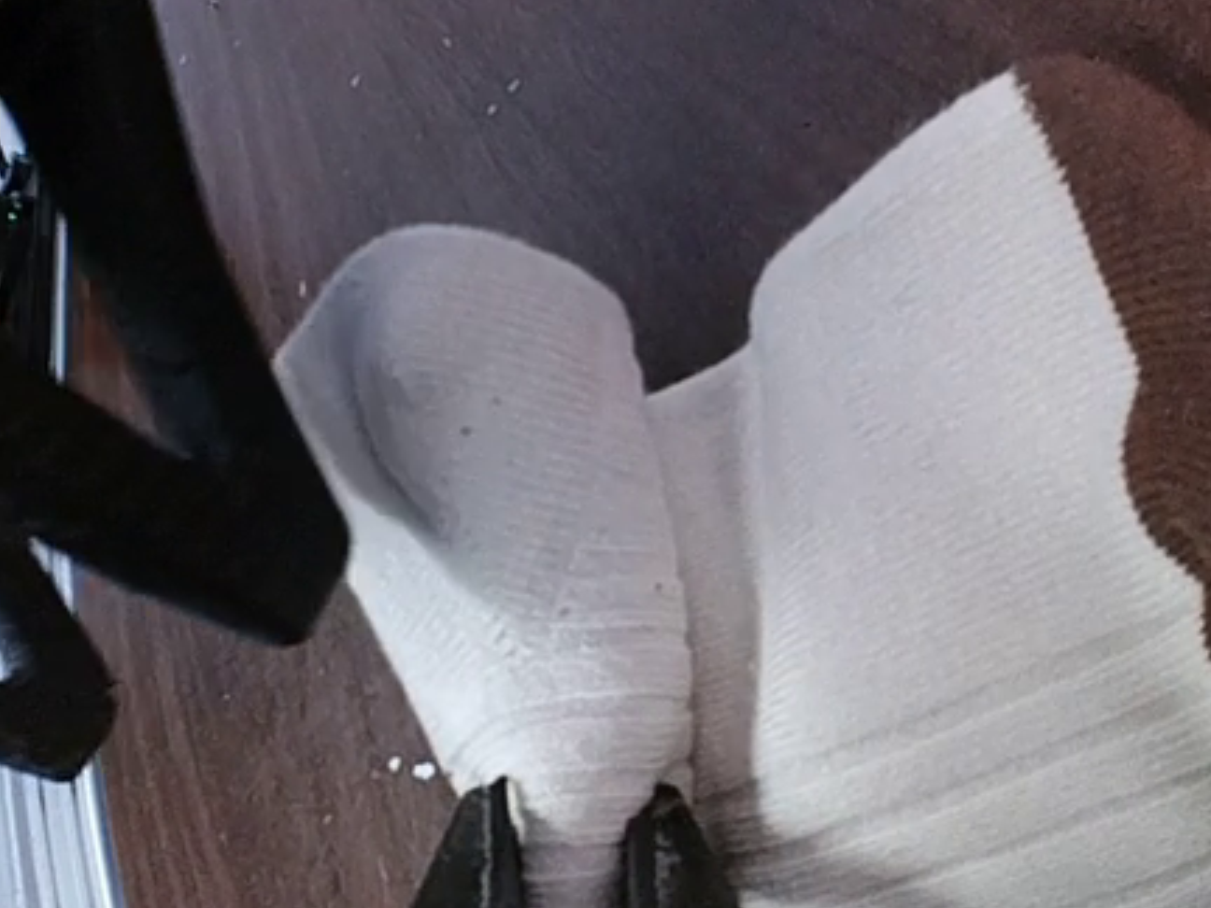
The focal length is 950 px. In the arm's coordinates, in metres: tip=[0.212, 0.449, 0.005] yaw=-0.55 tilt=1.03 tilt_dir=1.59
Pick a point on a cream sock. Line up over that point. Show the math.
Cream sock: pixel (918, 578)
Where the gripper would land: (594, 825)
Error right in the image ≈ 0.038 m
Error up in the image ≈ 0.024 m
Image right, in the arm's axes = (cos(yaw), sin(yaw)) = (cos(-0.55), sin(-0.55)) = (0.853, -0.523)
Image up, in the arm's axes = (-sin(yaw), cos(yaw)) = (0.523, 0.853)
Move = error right · image right + error up · image up = 0.038 · (0.853, -0.523) + 0.024 · (0.523, 0.853) = (0.045, 0.001) m
Target = tip + move = (0.212, 0.449) + (0.045, 0.001) = (0.257, 0.450) m
Length of the move = √(0.045² + 0.001²) = 0.045 m
Lined up before moving (within 0.02 m)? 0.045 ≥ 0.02, so no
